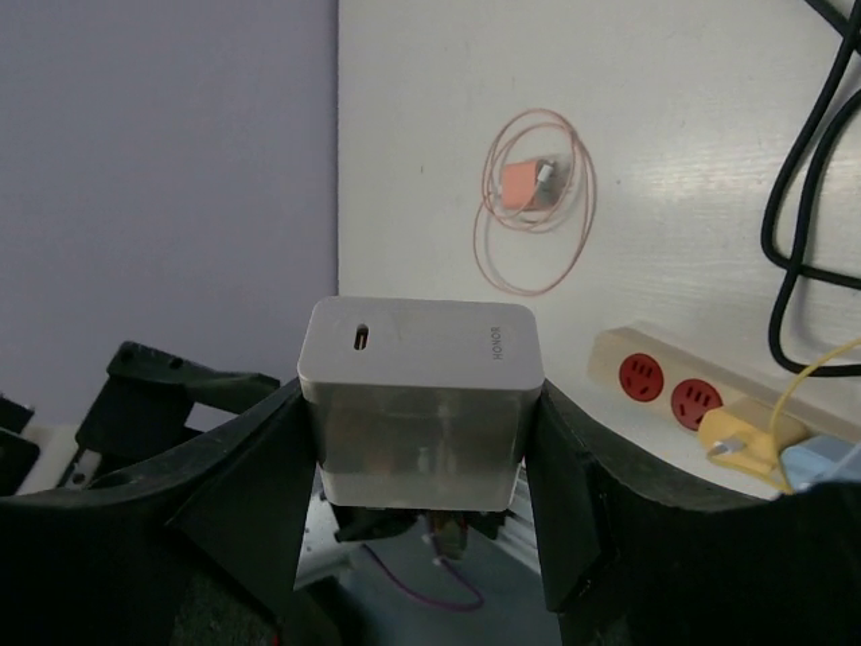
Question: After a horizontal flip of this frame, like a selfie preview, where would the yellow plug appear: right or left?
[a] right
[b] left
Answer: [b] left

Question: Relative to the yellow plug, is the camera's pointing error a leftward one?
[a] no
[b] yes
Answer: [b] yes

